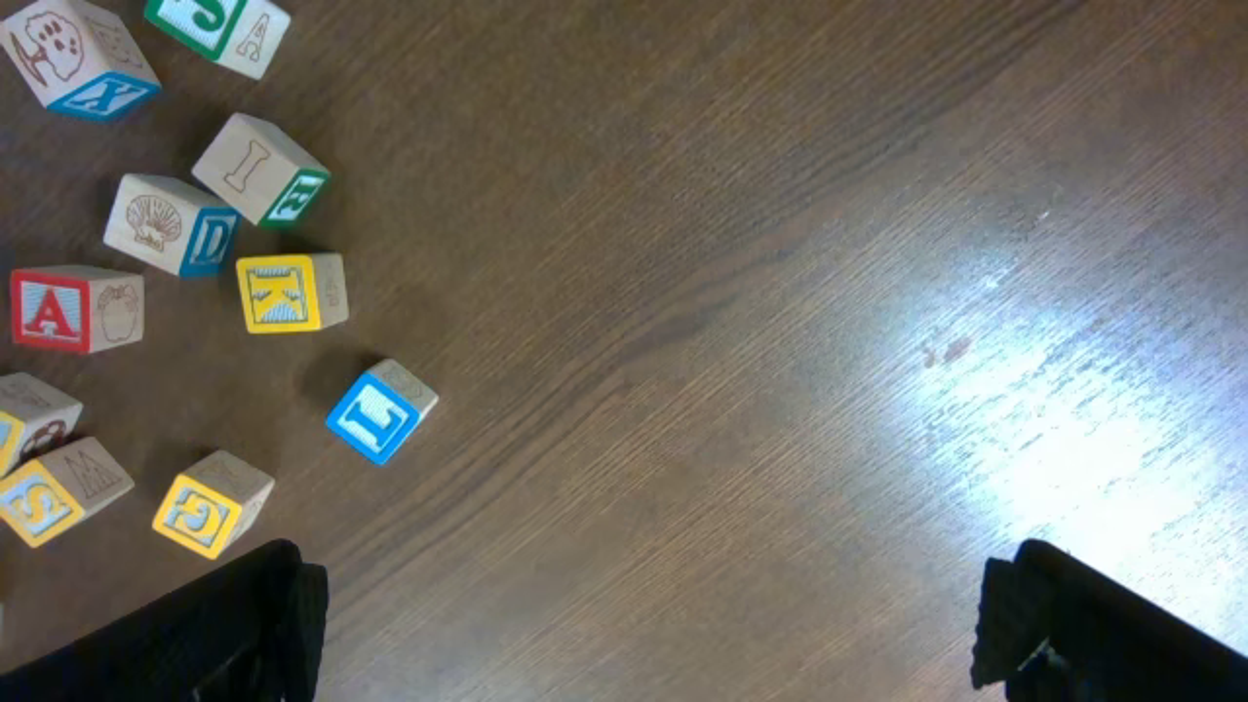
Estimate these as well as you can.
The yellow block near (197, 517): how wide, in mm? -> 31 millimeters
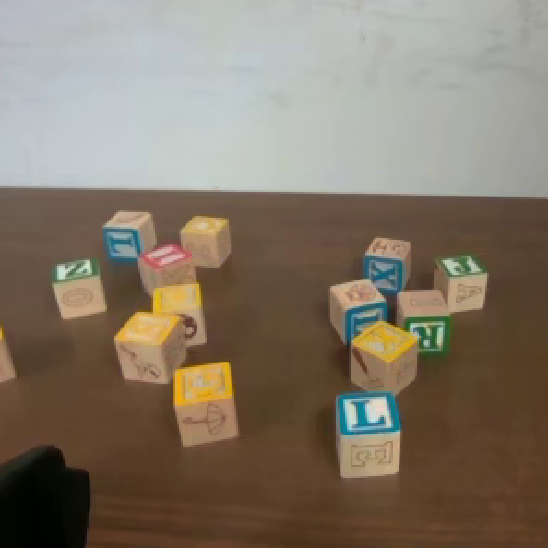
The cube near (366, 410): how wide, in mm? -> 30 millimeters
